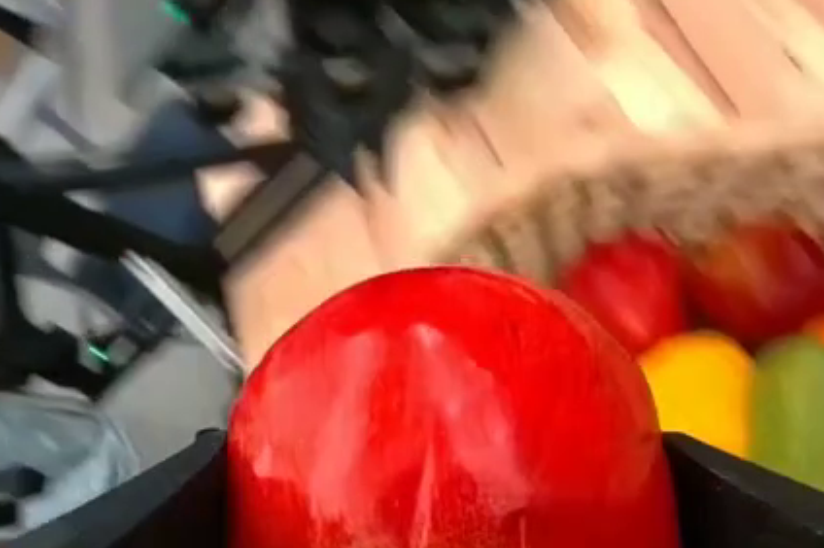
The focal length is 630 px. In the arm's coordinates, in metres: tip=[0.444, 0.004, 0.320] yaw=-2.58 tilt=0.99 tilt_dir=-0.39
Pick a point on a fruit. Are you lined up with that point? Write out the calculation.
Fruit: at (263, 519)
Where the gripper would land if lowered vertically: (454, 454)
Error right in the image ~ -0.009 m
Error up in the image ~ -0.014 m
Image right, in the arm's axes = (cos(yaw), sin(yaw)) = (cos(-2.58), sin(-2.58)) = (-0.846, -0.533)
Image up, in the arm's axes = (-sin(yaw), cos(yaw)) = (0.533, -0.846)
Move = error right * image right + error up * image up = -0.009 * (-0.846, -0.533) + (-0.014) * (0.533, -0.846) = (0.000, 0.017) m
Goal = tip + move = (0.444, 0.004) + (0.000, 0.017) = (0.444, 0.021) m
Length of the move = sqrt(0.000**2 + 0.017**2) = 0.017 m
Lined up (within 0.02 m)? 0.017 < 0.02, so yes
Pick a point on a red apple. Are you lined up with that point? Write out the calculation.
Red apple: at (446, 471)
Where the gripper would land if lowered vertically: (454, 454)
Error right in the image ~ 0.017 m
Error up in the image ~ -0.008 m
Image right, in the arm's axes = (cos(yaw), sin(yaw)) = (cos(-2.58), sin(-2.58)) = (-0.846, -0.533)
Image up, in the arm's axes = (-sin(yaw), cos(yaw)) = (0.533, -0.846)
Move = error right * image right + error up * image up = 0.017 * (-0.846, -0.533) + (-0.008) * (0.533, -0.846) = (-0.019, -0.002) m
Goal = tip + move = (0.444, 0.004) + (-0.019, -0.002) = (0.425, 0.002) m
Length of the move = sqrt((-0.019)**2 + (-0.002)**2) = 0.019 m
Lined up (within 0.02 m)? 0.019 < 0.02, so yes
